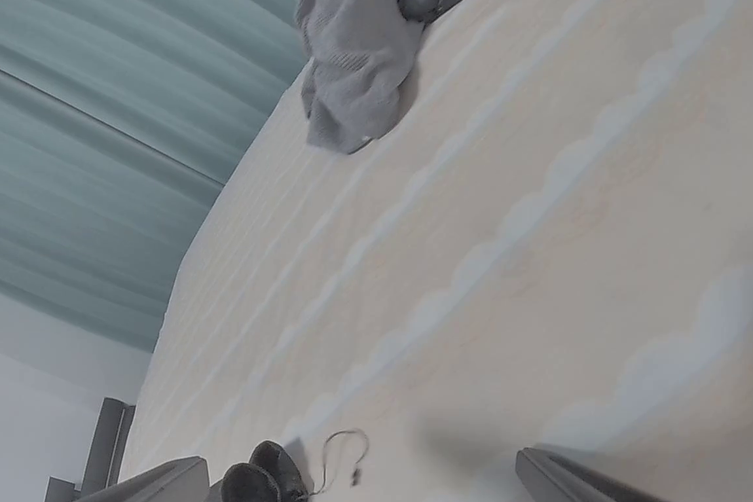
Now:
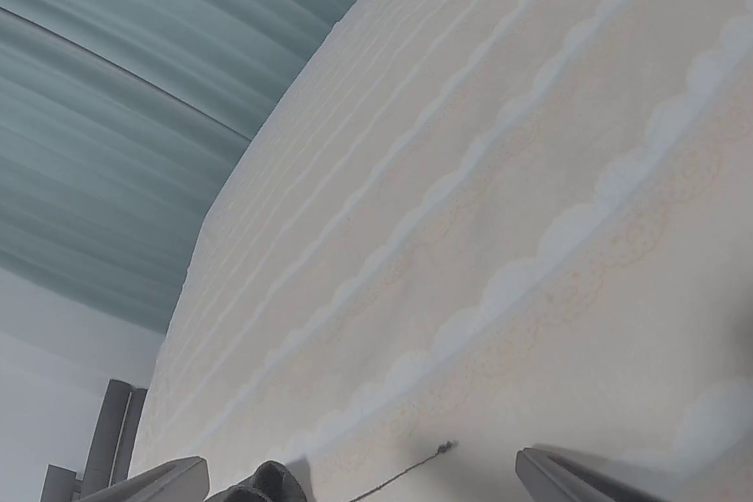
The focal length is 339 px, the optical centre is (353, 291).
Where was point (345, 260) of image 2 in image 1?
[201, 418]
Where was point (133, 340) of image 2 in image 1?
[125, 360]
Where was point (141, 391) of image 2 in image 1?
[131, 408]
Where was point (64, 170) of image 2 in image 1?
[53, 210]
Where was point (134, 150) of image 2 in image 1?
[116, 193]
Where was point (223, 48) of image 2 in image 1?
[190, 102]
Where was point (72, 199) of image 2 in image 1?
[62, 235]
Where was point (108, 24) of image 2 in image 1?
[83, 80]
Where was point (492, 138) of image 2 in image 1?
[242, 391]
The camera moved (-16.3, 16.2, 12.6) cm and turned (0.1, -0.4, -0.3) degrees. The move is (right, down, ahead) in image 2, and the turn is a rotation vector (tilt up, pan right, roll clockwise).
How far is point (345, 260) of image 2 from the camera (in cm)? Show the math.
In image 1: (201, 418)
Lens distortion: too large to triangulate
Depth ≈ 22.1 cm
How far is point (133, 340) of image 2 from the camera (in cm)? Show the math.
In image 1: (125, 360)
Lens distortion: too large to triangulate
Depth ≈ 210.0 cm
